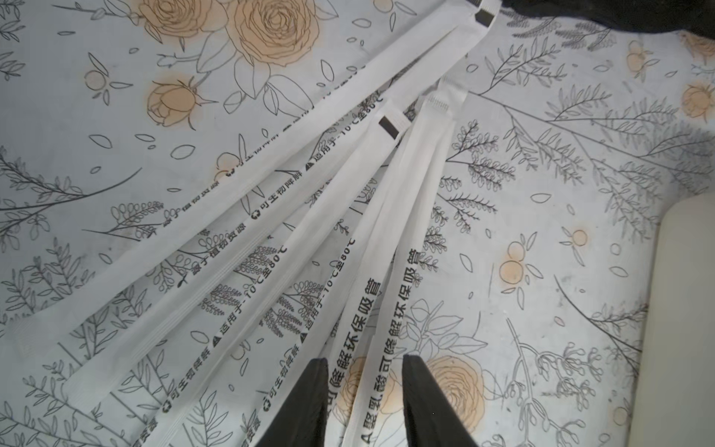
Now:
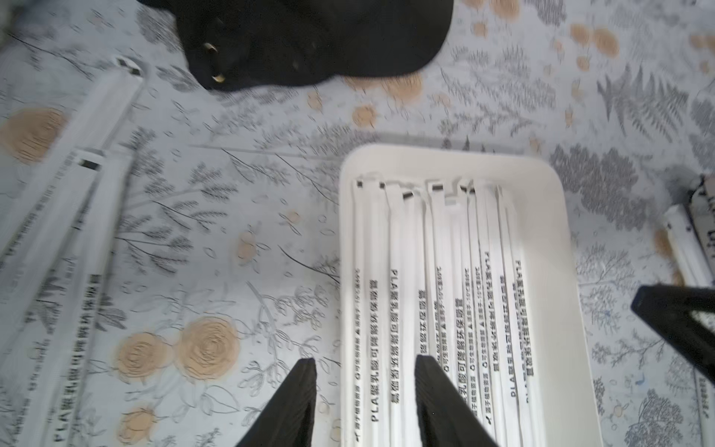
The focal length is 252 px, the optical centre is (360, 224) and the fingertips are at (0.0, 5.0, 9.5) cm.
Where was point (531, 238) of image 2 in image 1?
out of view
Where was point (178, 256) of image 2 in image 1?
[426, 257]
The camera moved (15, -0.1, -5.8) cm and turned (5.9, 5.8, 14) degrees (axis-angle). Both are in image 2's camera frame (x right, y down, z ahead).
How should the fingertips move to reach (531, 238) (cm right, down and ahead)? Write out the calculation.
Match in image 1: out of view, so can't triangulate
Depth by eye ≈ 22.6 cm
Right of the camera ≈ 15.4 cm
Down from the camera ≈ 1.1 cm
Offset = (right, down, depth) - fingertips = (15.4, 1.1, 22.6) - (0.0, 5.0, 9.5) = (15.4, -3.9, 13.1) cm
Would the fingertips close on that exact spot? no
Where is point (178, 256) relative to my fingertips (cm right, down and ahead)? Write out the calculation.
Match in image 1: (426, 257)
Lens distortion: small
With the camera's turn undone = (426, 257) rotated by (-5.9, -5.8, -14) degrees = (409, 269)
Disparity in x = 409 - 178 = 231 px
Pixels from centre = 409 - 360 = 49 px
Depth = (focal length · move right - pixels from centre · move ahead) / disparity = (252 · 15 - 49 · (-5.8)) / 231 = (3780 - (-284.2)) / 231 = 4064.2 / 231 = 17.6 cm
Right of the camera ≈ -12.8 cm
Down from the camera ≈ 2.1 cm
Offset = (right, down, depth) - fingertips = (-12.8, 2.1, 17.6) - (0.0, 5.0, 9.5) = (-12.8, -2.9, 8.1) cm
Would the fingertips close on that exact spot? no
